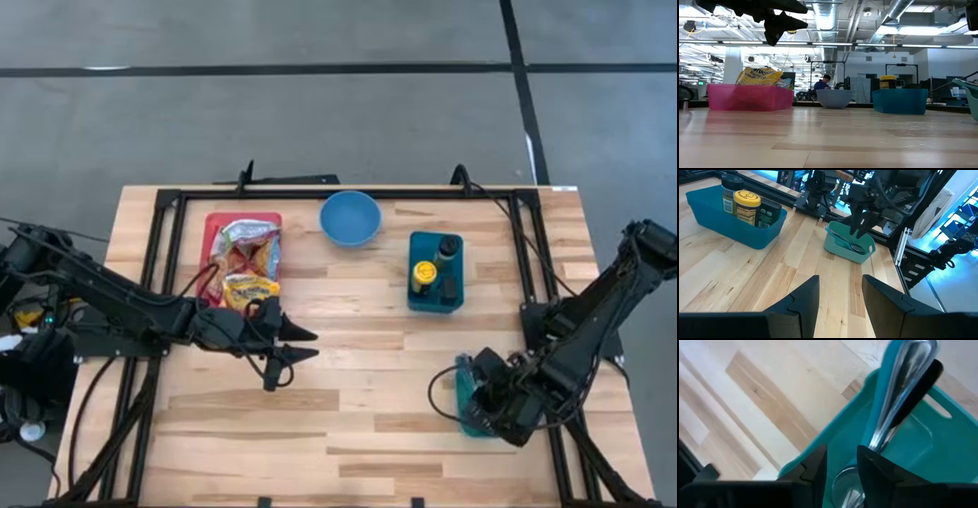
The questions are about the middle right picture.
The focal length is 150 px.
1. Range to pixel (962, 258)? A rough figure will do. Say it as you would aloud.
three hundred sixty centimetres
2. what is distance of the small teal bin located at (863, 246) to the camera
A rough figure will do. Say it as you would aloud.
fifty-two centimetres
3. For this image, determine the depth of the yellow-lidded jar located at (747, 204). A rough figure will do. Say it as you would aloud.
thirty centimetres
